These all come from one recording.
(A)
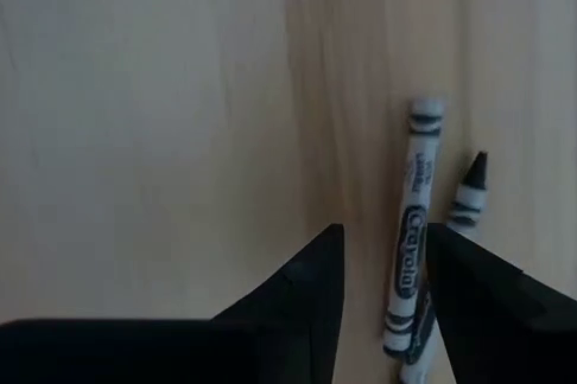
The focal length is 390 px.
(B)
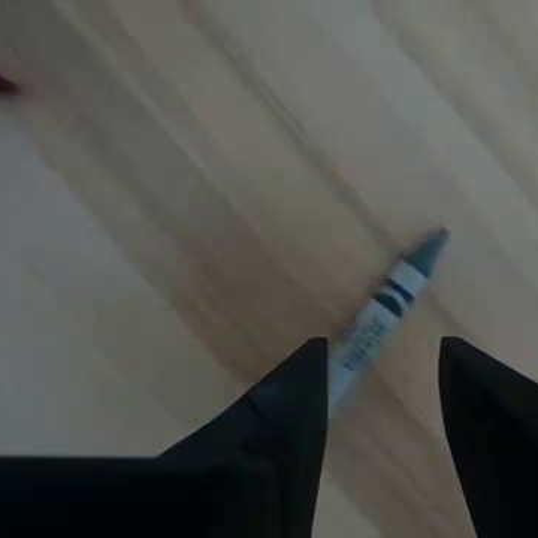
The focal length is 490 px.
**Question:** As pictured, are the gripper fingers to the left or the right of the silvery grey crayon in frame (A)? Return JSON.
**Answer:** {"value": "left"}

